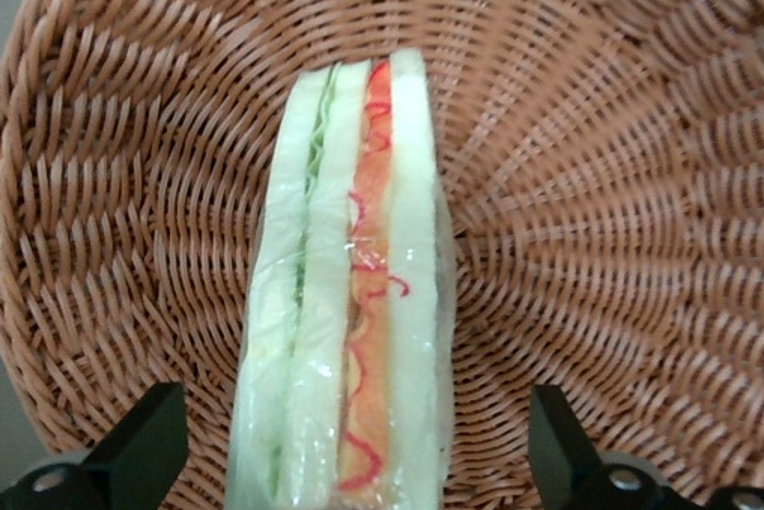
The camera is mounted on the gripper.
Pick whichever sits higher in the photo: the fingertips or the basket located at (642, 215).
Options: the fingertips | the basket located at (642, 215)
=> the basket located at (642, 215)
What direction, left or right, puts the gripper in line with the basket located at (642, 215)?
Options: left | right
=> right
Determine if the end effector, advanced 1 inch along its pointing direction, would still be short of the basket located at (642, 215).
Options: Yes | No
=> Yes
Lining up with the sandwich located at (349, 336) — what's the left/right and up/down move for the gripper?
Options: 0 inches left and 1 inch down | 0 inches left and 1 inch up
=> 0 inches left and 1 inch up
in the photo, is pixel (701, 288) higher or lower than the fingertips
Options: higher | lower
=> higher
